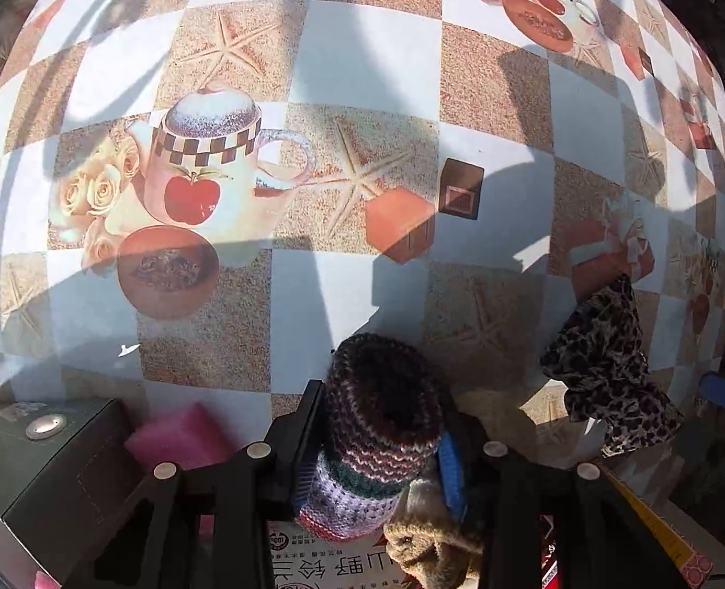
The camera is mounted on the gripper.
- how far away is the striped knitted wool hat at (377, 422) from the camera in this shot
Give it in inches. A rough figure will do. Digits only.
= 3
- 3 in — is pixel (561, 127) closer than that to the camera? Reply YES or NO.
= NO
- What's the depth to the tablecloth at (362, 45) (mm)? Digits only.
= 113
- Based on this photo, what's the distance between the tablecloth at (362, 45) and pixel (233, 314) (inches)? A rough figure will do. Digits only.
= 5
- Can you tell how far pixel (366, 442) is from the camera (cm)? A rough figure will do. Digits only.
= 8
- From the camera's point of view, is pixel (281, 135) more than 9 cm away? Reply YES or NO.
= YES
